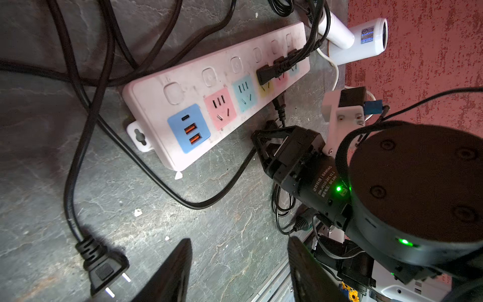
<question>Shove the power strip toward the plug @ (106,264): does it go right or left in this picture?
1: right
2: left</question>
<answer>2</answer>
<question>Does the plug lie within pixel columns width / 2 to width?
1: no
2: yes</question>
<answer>1</answer>
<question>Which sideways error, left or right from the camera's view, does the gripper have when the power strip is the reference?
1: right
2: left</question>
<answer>1</answer>
